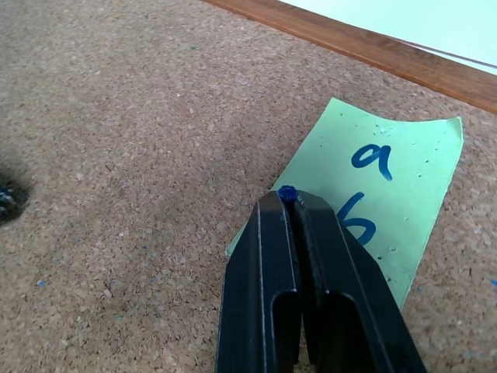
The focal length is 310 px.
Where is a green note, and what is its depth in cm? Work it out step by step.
Pixel: (381, 209)
Opposite edges: (290, 161), (436, 216)
Size in pixels = √((436 − 290)² + (216 − 161)²) = 156 px
Physical size ≈ 5.1 cm
Distance from the camera = focal length × physical size ÷ size in pixels = 310 × 5.1 ÷ 156 = 10.1 cm
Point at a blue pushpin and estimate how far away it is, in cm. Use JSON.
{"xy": [287, 192], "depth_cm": 9.7}
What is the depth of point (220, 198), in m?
0.11
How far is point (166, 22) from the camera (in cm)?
16.6
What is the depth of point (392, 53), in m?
0.13
